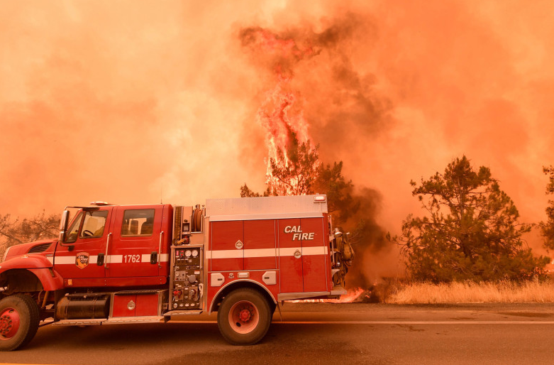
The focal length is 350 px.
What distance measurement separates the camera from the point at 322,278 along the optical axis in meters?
7.02

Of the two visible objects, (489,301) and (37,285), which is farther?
(489,301)

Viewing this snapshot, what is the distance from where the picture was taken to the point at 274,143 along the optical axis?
1241 inches

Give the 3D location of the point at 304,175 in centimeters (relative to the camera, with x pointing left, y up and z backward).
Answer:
(-176, 47, -2235)

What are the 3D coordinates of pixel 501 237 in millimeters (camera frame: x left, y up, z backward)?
(-10311, -2532, -16226)

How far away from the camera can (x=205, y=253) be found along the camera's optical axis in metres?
7.08

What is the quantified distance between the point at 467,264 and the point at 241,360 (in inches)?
545

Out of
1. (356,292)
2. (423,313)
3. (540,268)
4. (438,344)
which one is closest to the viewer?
(438,344)

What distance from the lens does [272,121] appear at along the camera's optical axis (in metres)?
33.4

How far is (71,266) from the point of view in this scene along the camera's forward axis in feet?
24.0

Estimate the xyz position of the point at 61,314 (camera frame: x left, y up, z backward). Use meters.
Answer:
(4.31, -2.64, -7.03)

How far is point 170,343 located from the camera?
7224 mm

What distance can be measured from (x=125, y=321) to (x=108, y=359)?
77cm

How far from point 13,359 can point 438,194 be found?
58.1ft

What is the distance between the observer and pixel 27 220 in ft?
77.7

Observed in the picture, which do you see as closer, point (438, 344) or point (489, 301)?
point (438, 344)

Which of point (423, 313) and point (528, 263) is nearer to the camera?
point (423, 313)

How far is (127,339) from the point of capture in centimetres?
773

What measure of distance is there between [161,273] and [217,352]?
76.5 inches

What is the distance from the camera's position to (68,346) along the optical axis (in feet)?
23.7

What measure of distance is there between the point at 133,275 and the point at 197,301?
1459mm

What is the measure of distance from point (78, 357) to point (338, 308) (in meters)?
7.16

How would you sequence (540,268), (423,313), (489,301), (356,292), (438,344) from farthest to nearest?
(356,292) → (540,268) → (489,301) → (423,313) → (438,344)
